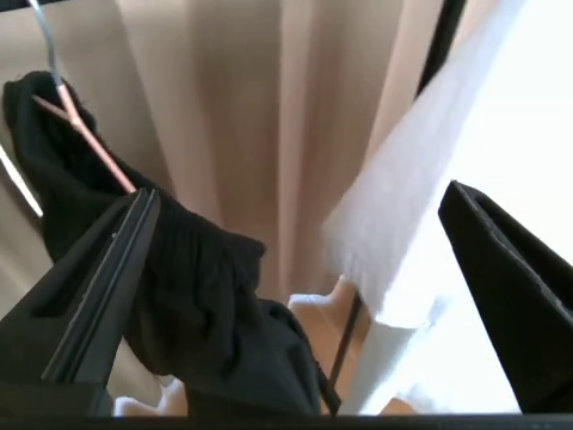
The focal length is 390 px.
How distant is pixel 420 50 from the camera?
72.1 centimetres

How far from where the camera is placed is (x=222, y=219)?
2.551 feet

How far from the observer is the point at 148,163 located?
0.605 meters

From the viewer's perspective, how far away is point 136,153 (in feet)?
1.912

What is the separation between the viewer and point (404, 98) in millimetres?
798
